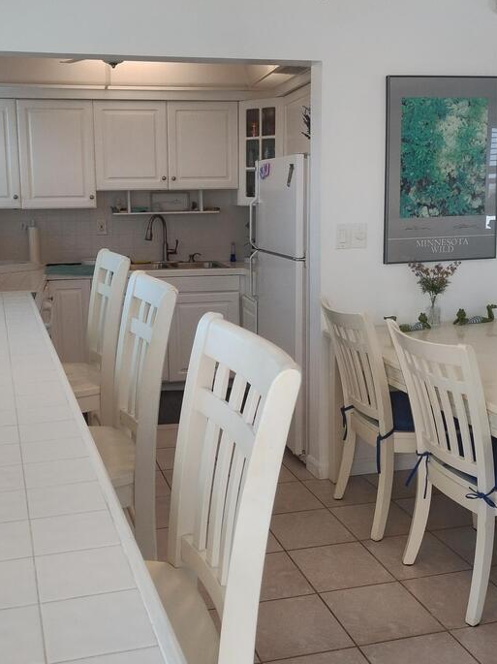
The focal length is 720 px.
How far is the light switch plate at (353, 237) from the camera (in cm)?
354.3
